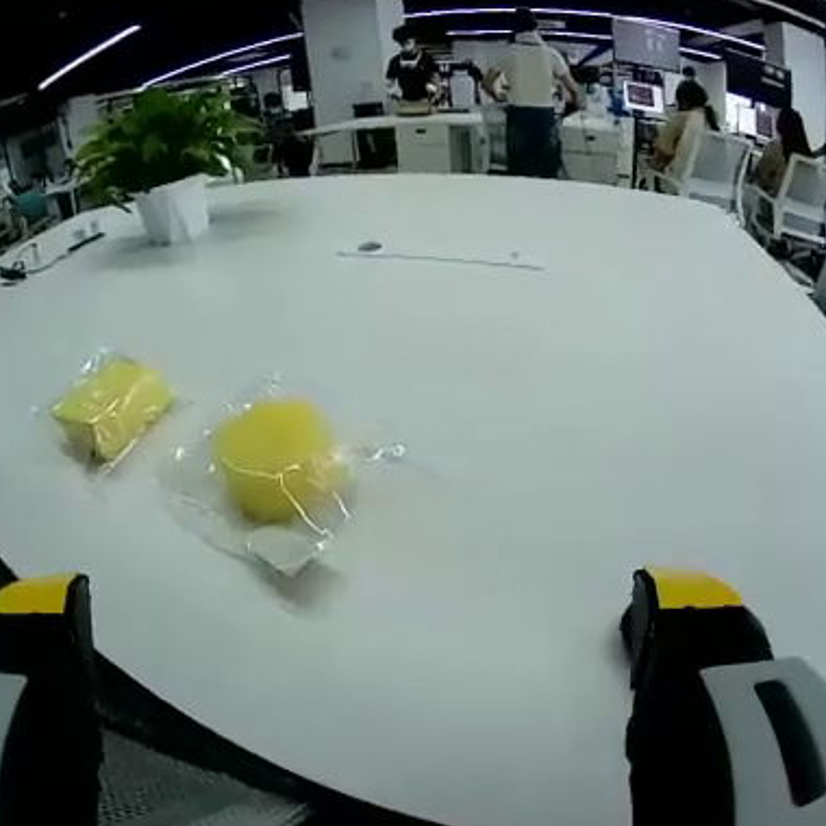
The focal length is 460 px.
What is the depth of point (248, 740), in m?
0.163
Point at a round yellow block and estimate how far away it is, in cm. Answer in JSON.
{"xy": [279, 457], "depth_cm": 26.8}
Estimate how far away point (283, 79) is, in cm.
524.2
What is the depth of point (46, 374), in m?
0.478
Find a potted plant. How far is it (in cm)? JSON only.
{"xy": [153, 153], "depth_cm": 68.4}
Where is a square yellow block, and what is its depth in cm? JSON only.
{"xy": [114, 403], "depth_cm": 33.8}
